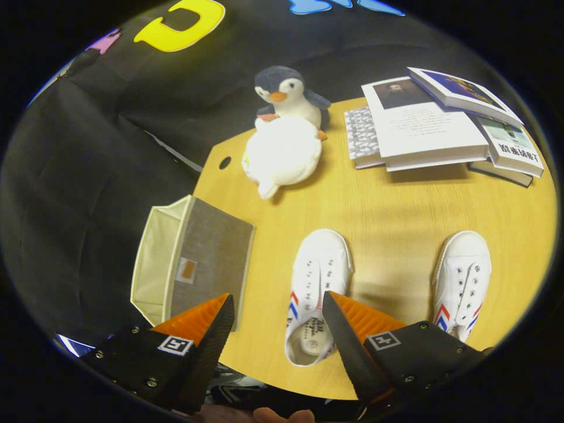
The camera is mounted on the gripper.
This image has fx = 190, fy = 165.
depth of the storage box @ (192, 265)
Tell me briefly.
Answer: Its depth is about 260 millimetres.
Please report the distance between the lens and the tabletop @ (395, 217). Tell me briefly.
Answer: 268 millimetres or so.
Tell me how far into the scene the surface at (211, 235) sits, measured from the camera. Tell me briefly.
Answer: I'd estimate 305 millimetres.
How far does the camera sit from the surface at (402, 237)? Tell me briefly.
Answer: Roughly 249 millimetres from the viewpoint.
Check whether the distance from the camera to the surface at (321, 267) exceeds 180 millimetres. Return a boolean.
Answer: True
